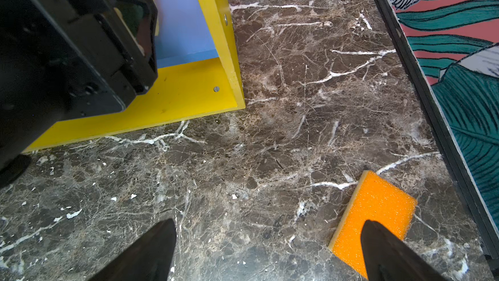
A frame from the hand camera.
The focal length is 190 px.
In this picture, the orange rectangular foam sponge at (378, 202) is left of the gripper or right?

Right.

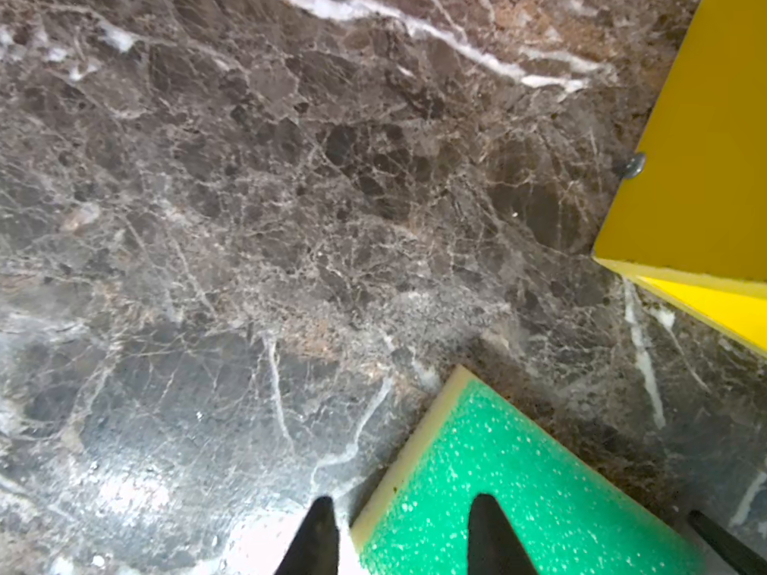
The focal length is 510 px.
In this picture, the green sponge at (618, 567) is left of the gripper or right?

Right.

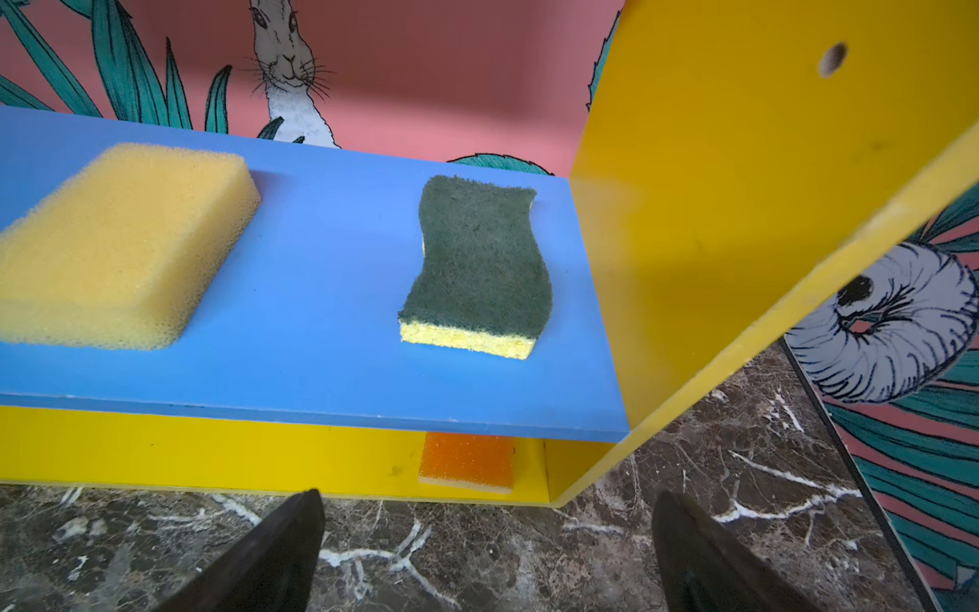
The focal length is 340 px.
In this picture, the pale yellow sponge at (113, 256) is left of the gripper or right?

Left.

